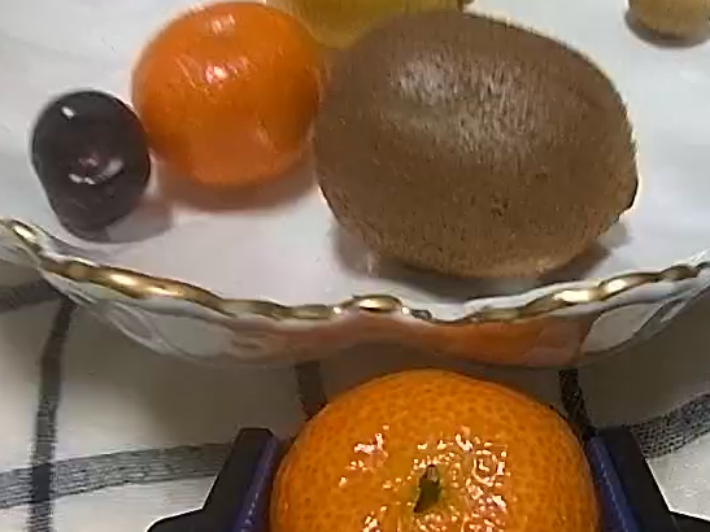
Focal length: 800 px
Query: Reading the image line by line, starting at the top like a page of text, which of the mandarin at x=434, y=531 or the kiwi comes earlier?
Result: the kiwi
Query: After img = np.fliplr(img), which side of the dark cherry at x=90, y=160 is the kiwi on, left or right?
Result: left
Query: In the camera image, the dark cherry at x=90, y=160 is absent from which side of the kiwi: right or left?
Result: right
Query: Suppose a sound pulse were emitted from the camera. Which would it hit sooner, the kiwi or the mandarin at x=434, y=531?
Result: the mandarin
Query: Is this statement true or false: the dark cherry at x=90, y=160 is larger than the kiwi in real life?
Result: false
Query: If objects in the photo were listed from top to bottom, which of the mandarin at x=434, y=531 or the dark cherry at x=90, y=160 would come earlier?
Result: the dark cherry
